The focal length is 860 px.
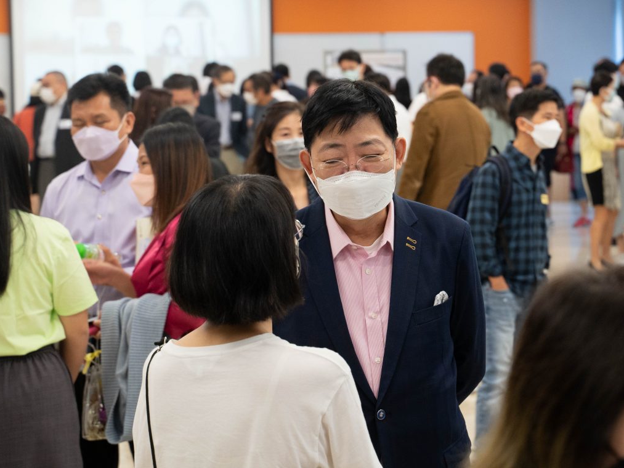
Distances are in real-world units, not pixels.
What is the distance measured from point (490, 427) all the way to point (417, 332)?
86cm

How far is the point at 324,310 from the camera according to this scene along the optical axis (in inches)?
80.7

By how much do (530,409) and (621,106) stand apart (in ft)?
26.6

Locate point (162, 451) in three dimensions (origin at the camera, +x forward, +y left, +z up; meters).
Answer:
(1.58, 0.28, -0.40)

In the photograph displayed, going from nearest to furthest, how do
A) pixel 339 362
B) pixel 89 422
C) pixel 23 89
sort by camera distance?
pixel 339 362, pixel 89 422, pixel 23 89

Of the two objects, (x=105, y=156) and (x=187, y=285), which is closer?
(x=187, y=285)

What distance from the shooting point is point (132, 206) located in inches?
137

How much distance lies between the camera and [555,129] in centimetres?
405

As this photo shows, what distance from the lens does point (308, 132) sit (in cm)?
214

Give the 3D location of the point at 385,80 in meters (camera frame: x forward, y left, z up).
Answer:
(7.19, -0.62, 1.29)

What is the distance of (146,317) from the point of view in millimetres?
2859

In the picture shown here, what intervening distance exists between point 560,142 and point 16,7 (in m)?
9.13

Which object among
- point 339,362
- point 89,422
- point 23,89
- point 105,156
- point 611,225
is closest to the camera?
point 339,362

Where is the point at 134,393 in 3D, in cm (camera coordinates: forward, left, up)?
(287, 59, -53)

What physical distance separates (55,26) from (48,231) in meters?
12.8

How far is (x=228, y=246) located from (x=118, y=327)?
152 centimetres

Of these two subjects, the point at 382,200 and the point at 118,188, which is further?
the point at 118,188

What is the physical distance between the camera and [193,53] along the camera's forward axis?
1469 cm

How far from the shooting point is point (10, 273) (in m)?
2.45

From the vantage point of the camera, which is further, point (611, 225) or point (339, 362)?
point (611, 225)

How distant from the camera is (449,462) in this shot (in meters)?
2.07

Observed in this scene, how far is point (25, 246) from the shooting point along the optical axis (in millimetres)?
2479

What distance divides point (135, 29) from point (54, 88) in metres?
7.81
